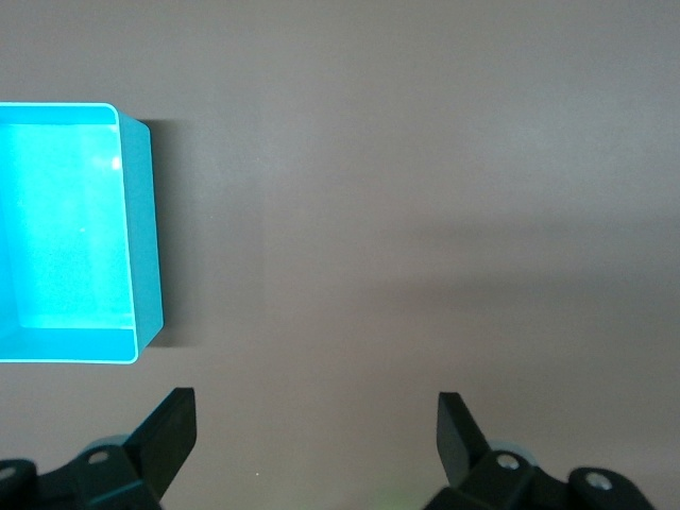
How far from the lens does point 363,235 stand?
0.60 metres

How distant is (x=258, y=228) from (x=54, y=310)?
339 millimetres

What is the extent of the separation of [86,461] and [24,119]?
61.4 centimetres

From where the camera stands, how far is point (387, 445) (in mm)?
657

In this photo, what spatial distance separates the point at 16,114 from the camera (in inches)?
20.21

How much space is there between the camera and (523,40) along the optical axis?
0.55 meters

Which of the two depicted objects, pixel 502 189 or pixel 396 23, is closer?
pixel 396 23

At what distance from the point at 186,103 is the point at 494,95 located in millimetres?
425

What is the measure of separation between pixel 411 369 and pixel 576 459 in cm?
31.5

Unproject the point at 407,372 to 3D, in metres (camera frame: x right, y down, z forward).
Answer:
(0.099, 0.174, 0.634)

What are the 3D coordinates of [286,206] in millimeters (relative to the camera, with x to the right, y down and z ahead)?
(-82, -76, 591)

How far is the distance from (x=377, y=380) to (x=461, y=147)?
1.209 ft

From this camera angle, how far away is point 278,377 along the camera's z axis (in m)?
0.64

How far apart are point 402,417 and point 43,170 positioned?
0.65 m

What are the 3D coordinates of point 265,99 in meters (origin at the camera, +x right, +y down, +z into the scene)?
(-0.108, -0.220, 0.565)

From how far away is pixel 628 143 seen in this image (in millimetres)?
575

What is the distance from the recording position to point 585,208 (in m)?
0.59

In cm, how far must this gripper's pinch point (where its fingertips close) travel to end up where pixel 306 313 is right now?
45.6

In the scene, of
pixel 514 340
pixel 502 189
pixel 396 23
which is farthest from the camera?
pixel 514 340

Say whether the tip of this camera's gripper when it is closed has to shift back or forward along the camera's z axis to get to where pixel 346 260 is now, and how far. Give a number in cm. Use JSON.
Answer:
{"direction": "forward", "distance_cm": 44.0}

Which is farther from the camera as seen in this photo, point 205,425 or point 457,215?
point 205,425

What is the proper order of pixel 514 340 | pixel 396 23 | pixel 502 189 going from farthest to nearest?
pixel 514 340 → pixel 502 189 → pixel 396 23

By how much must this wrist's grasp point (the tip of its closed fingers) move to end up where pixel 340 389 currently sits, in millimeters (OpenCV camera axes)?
(6, 140, 475)

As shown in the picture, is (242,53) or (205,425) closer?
(242,53)

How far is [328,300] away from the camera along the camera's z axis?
614 millimetres

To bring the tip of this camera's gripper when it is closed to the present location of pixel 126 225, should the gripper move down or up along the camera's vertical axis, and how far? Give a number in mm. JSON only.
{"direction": "up", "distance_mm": 104}

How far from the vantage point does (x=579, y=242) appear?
599mm
